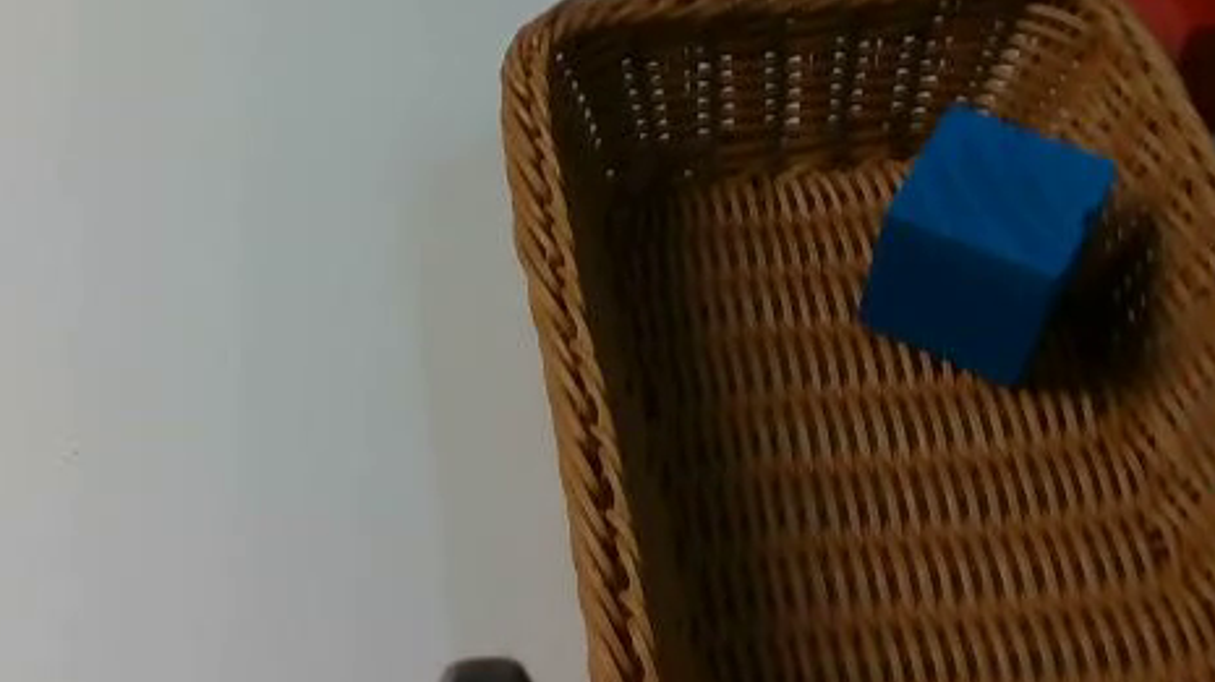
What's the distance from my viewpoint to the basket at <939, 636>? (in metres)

0.425 m from the camera.

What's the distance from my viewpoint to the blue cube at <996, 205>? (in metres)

0.447 m from the camera.

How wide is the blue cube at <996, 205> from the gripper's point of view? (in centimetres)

Something like 5.0 cm.

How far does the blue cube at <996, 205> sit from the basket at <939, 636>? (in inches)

Around 4.7 in.

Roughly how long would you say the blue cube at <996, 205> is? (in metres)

0.070 m, roughly.

